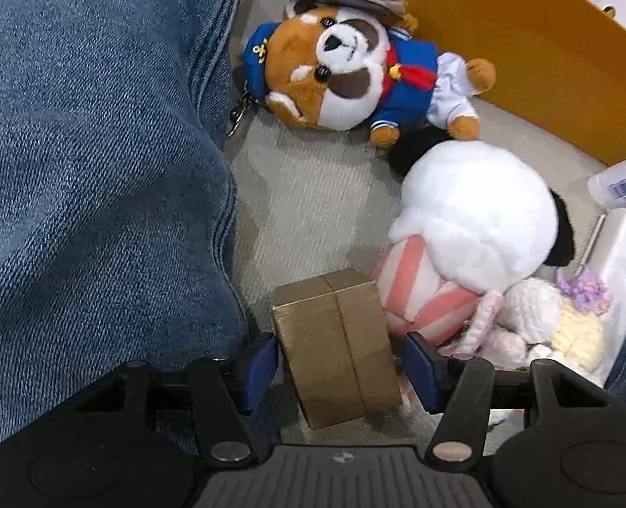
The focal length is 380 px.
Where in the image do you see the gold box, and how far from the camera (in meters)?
(338,344), 0.134 meters

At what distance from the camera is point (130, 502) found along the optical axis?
44mm

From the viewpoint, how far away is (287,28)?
162mm

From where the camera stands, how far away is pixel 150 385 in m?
0.085

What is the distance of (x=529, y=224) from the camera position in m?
0.143

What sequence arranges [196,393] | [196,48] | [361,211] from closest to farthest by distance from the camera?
[196,393], [196,48], [361,211]

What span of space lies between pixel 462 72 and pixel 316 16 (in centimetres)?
7.9

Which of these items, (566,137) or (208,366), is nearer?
(208,366)

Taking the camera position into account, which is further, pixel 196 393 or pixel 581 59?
pixel 581 59

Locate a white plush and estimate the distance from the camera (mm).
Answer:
(477, 212), 145 mm

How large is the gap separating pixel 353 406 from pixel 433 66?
0.526 ft

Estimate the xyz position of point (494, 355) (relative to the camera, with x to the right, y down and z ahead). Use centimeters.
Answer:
(7.5, 4.3, 14.0)

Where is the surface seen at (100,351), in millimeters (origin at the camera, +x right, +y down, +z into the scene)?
(-64, 29, 98)

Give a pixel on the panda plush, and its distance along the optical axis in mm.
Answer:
(341, 66), 159 mm

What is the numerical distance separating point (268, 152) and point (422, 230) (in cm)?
9.6

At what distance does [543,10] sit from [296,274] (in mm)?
191

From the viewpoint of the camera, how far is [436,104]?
176mm

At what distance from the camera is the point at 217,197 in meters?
0.143

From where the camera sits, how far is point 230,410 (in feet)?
0.250

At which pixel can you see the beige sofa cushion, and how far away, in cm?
(300,197), 19.8 cm

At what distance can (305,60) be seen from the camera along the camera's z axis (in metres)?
0.161
